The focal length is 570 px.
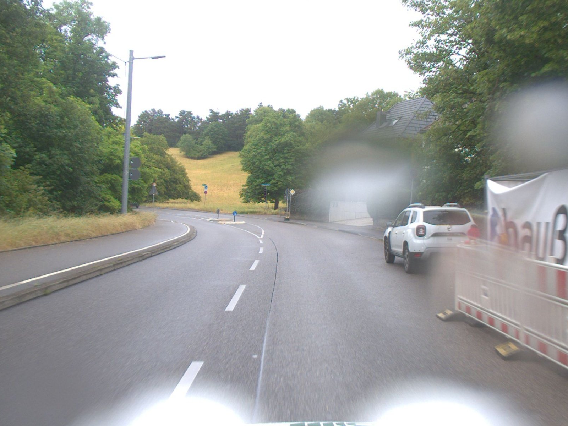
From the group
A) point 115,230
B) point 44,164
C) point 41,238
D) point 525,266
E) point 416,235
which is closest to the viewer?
point 525,266

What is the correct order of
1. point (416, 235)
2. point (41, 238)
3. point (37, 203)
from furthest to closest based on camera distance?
point (37, 203)
point (41, 238)
point (416, 235)

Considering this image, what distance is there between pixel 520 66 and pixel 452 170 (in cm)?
1016

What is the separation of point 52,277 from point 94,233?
11.7m

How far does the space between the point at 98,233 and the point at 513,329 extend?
1758 cm

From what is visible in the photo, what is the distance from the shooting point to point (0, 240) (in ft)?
51.0

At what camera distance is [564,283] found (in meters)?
5.26

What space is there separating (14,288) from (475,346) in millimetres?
7514

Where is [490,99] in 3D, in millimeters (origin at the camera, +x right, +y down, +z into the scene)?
(5112, -2665, 13969)

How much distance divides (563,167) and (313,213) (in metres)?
49.7

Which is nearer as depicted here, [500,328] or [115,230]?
[500,328]

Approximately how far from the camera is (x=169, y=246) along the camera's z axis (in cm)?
2120

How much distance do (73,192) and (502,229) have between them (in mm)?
24075

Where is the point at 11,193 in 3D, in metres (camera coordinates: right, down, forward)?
(-10.15, -0.69, 21.81)

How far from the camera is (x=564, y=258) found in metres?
5.17

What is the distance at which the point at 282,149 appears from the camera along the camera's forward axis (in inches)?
3110

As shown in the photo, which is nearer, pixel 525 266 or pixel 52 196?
pixel 525 266

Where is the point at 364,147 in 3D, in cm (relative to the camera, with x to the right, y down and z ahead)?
(825, -640, 5839)

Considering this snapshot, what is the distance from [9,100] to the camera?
87.3 feet

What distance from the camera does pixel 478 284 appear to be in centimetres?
760

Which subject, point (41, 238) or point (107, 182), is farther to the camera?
point (107, 182)

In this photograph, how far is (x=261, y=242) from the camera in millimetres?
26827

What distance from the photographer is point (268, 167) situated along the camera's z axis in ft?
252
